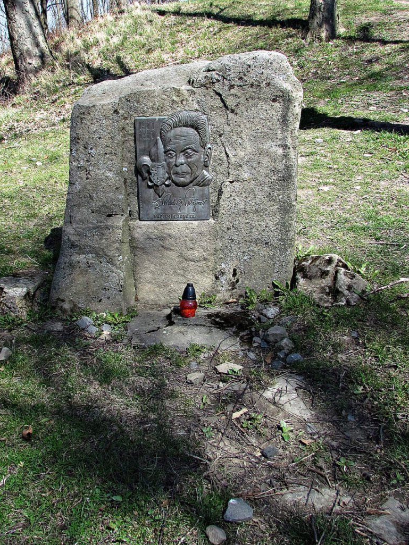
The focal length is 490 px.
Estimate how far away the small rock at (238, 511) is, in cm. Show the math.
Edge pixels: (223, 513), (253, 513)
Actual span ≈ 12.3 cm
Span in pixels = 253 - 223 = 30 px
Distance from the camera = focal length * actual span / span in pixels = 490 * 12.3 / 30 = 200.9 cm
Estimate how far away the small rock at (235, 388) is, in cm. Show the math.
Edge pixels: (224, 387), (247, 388)
Actual span ≈ 13.0 cm
Span in pixels = sqrt((247 - 224)^2 + (388 - 387)^2) = 23 px
Distance from the camera = focal length * actual span / span in pixels = 490 * 13.0 / 23 = 277.0 cm
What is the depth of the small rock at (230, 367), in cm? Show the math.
Edge pixels: (214, 367), (243, 369)
Actual span ≈ 16.8 cm
Span in pixels = sqrt((243 - 214)^2 + (369 - 367)^2) = 29 px
Distance from the camera = focal length * actual span / span in pixels = 490 * 16.8 / 29 = 283.9 cm
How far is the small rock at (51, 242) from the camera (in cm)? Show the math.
Edge pixels: (56, 226), (53, 262)
Actual span ≈ 32.9 cm
Span in pixels = sqrt((56 - 53)^2 + (262 - 226)^2) = 36 px
Distance from the camera = focal length * actual span / span in pixels = 490 * 32.9 / 36 = 447.8 cm
